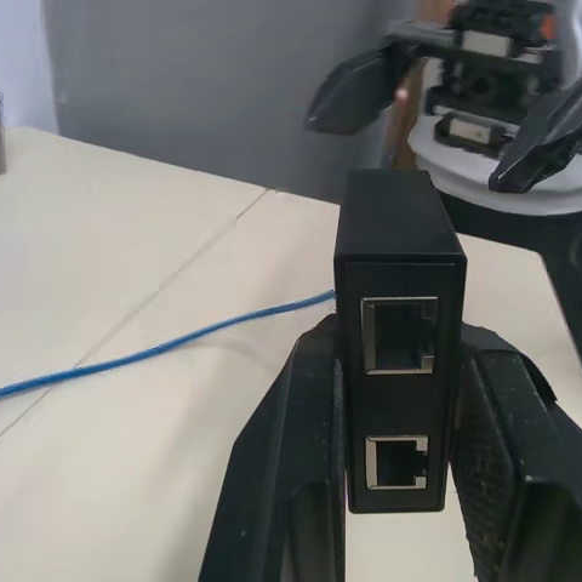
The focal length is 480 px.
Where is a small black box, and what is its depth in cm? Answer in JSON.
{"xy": [399, 260], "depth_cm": 7.3}
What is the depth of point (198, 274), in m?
0.439
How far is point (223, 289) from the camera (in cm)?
42.6
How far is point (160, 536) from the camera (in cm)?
23.5
